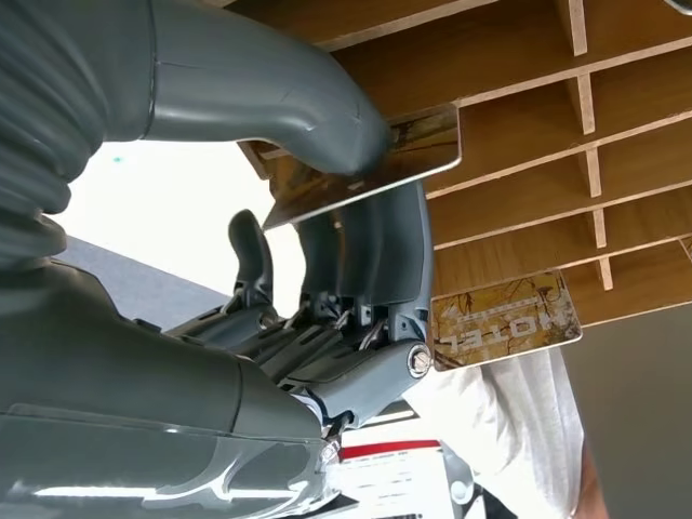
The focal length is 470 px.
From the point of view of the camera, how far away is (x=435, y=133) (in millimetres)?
128

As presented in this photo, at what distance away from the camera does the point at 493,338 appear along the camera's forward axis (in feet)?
0.55

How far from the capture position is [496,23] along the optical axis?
13.6 cm

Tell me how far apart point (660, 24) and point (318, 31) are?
9.1 cm

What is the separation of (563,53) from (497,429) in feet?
1.82

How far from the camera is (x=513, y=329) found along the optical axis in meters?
0.17

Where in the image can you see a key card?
[384, 162]

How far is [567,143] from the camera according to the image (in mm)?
141

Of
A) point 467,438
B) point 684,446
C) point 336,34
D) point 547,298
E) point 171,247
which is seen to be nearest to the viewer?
point 336,34

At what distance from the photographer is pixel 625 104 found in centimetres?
13.6

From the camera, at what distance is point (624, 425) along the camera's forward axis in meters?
0.29

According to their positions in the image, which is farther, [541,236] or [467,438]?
[467,438]

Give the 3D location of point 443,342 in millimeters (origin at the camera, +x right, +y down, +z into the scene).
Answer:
(38, 32, 179)

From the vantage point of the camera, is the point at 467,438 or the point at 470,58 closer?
the point at 470,58

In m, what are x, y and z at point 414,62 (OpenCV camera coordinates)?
(0.022, -0.061, 0.143)

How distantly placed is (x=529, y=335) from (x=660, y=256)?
0.07m

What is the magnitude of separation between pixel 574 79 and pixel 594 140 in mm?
21

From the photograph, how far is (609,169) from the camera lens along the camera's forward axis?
154mm
